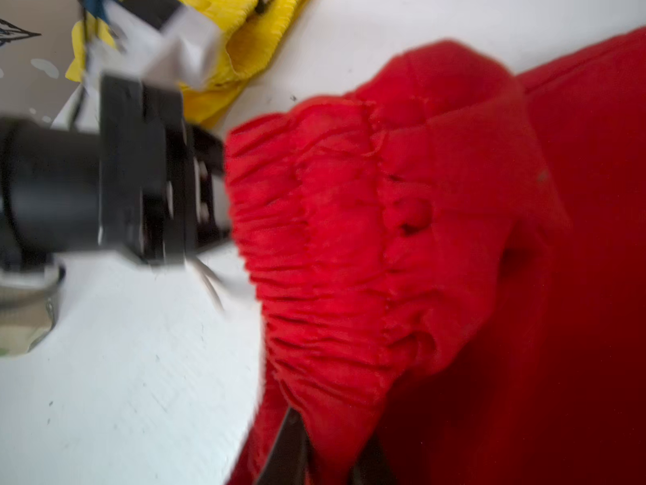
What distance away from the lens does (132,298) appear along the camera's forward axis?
0.732ft

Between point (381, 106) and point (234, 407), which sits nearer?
point (381, 106)

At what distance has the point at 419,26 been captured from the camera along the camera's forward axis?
0.202 meters

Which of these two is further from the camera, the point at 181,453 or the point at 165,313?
the point at 165,313

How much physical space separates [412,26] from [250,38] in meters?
0.131

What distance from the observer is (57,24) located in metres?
0.366

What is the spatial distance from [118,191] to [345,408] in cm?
10.7

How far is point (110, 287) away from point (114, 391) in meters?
0.079

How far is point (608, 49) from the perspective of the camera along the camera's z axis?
0.141 meters

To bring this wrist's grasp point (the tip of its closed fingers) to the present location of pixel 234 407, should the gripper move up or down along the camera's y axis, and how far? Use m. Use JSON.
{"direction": "down", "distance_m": 0.047}

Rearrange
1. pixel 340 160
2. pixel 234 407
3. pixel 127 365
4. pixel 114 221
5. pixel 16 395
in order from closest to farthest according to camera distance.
pixel 340 160, pixel 114 221, pixel 234 407, pixel 127 365, pixel 16 395

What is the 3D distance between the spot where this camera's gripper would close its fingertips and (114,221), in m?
0.095

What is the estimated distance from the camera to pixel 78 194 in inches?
4.37

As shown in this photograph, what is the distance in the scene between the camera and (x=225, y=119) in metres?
0.243

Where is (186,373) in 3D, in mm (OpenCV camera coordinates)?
(-93, 83, 189)

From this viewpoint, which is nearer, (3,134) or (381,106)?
(381,106)

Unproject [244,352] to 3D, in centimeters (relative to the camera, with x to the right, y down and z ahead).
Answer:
(-5.1, 6.7, 17.9)

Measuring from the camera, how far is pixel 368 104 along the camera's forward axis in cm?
6.5

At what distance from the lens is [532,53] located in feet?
0.550

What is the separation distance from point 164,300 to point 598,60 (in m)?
0.308

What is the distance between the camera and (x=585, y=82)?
14.1 centimetres

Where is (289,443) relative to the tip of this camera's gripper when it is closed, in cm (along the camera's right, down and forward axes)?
(-0.8, -0.4, -2.9)

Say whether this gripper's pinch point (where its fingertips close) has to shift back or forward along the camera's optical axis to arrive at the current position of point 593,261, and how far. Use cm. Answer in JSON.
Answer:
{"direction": "forward", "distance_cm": 2.5}

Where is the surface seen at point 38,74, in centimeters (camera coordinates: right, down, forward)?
(-38.4, -21.3, 37.1)

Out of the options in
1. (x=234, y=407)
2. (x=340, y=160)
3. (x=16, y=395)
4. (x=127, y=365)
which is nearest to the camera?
(x=340, y=160)

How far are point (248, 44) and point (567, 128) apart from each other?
23.1 centimetres

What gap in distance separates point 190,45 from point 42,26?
389 millimetres
